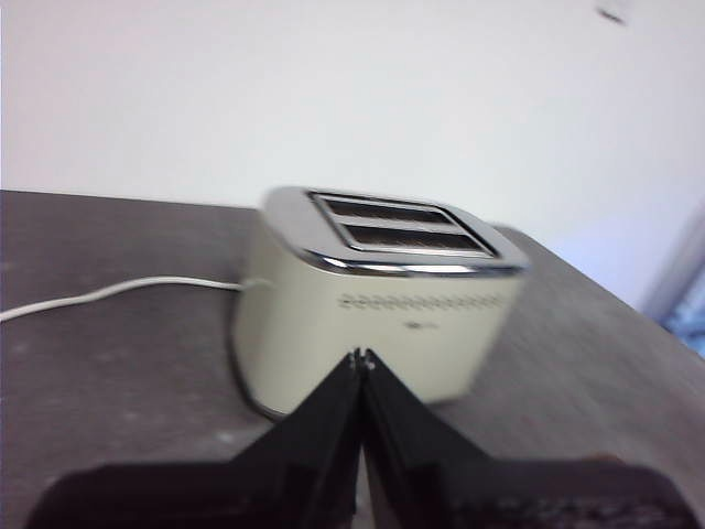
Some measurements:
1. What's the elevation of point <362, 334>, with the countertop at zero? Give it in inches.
4.6 inches
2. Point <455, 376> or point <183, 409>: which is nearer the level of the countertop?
Point <183, 409>
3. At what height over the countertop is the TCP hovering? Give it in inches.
10.4 inches
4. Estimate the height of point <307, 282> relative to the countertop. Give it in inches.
6.2 inches
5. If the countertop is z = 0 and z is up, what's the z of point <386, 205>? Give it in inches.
7.0 inches
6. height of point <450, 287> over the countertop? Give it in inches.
6.5 inches
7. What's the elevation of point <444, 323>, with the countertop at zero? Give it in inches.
5.0 inches
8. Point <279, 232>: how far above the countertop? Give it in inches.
6.9 inches
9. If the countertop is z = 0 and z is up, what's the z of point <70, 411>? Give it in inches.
0.0 inches
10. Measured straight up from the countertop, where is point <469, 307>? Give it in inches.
5.7 inches
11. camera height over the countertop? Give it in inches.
13.7 inches
